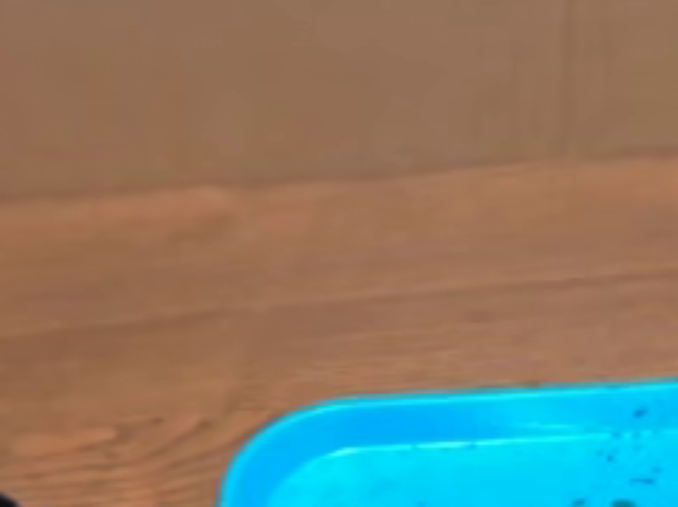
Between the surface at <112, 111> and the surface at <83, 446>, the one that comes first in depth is the surface at <83, 446>.
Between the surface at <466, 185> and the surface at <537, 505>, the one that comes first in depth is the surface at <537, 505>.
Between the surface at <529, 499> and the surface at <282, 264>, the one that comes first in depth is the surface at <529, 499>.
